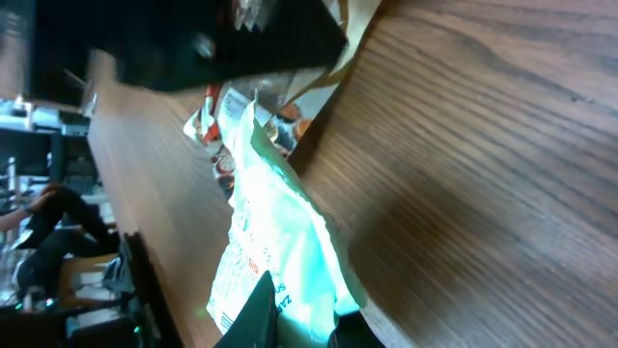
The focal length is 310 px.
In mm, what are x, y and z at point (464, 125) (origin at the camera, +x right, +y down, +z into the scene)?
(75, -23, 148)

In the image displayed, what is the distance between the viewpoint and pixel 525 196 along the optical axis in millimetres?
130

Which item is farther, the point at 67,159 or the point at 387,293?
the point at 67,159

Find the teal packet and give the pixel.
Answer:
(279, 252)

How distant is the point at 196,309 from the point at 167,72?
28.0cm

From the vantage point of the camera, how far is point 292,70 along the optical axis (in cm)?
13.1

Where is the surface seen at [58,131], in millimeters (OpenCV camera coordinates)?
(-2346, -386, 2934)

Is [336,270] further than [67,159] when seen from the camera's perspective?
No

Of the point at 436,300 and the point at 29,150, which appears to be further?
the point at 29,150

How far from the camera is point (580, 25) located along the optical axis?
0.121 metres

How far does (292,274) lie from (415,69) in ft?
0.447

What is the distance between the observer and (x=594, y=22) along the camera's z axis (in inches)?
4.66

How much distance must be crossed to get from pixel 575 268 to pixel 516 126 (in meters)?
0.060

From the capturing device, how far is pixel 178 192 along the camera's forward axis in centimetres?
35.7

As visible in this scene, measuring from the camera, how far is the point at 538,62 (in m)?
0.129

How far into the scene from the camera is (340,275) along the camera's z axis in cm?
7.3

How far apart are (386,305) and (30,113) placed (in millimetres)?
3696

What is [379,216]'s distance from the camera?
0.178m
